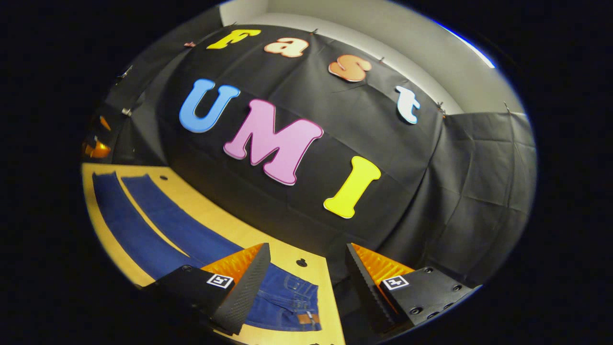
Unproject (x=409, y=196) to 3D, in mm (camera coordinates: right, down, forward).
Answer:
(535, 118, 670)

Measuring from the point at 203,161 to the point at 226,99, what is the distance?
1.130 feet

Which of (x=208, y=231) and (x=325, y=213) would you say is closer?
(x=208, y=231)

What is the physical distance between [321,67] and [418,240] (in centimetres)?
106.2

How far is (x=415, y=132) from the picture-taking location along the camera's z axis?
0.624 meters

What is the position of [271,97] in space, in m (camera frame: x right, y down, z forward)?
(-0.153, -0.380, 0.567)

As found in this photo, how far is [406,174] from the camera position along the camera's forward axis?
65.0 centimetres

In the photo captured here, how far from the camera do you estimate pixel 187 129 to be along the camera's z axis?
1.824ft

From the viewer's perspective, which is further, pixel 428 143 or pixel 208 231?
pixel 428 143

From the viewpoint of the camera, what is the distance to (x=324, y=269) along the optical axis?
617 millimetres

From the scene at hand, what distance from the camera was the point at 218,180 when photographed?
0.624 metres

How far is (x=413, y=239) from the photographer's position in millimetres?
578

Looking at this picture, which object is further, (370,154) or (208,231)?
(370,154)

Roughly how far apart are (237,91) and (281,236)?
82.0 cm

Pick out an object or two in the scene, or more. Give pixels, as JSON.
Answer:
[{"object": "desk", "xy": [230, 225]}]

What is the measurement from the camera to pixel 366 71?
57.1 cm

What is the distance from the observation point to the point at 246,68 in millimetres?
525
